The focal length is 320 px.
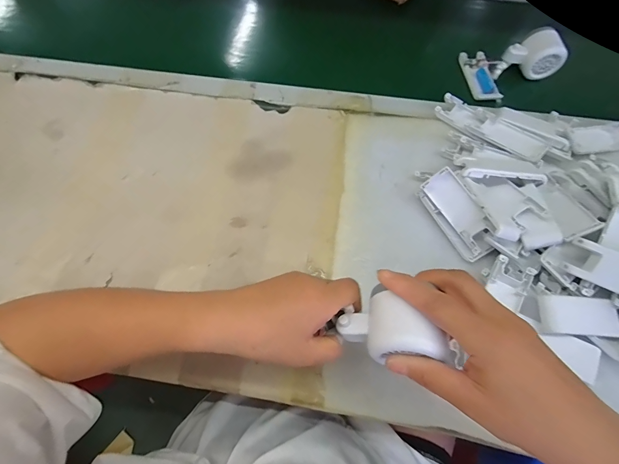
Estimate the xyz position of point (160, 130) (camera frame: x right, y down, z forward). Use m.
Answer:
(-0.222, -0.151, 0.471)

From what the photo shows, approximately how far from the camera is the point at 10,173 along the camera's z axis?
449 mm

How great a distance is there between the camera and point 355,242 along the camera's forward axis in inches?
15.59

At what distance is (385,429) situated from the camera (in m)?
0.427

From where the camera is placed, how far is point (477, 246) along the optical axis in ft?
1.249

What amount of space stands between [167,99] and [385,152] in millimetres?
346

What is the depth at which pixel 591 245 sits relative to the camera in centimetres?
32.9

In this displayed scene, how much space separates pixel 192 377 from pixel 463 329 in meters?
0.280

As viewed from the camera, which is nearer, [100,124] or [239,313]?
[239,313]

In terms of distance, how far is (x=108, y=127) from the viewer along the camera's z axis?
0.475 m

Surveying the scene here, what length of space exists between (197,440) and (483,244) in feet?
1.333

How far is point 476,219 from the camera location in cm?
37.5

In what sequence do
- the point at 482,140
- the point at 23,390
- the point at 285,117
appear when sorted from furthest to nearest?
the point at 285,117 → the point at 482,140 → the point at 23,390

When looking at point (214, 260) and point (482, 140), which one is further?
point (482, 140)

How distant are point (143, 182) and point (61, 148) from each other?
148mm

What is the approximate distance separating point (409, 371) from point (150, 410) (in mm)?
1057

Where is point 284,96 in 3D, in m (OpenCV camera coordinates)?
(-0.039, -0.217, 0.505)

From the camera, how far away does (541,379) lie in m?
0.188

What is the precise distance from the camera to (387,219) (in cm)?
41.0

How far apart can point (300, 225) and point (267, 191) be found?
69 millimetres

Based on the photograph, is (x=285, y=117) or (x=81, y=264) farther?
(x=285, y=117)

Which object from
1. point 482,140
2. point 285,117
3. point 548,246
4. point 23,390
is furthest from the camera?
point 285,117

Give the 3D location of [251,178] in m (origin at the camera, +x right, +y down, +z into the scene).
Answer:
(-0.081, -0.074, 0.440)
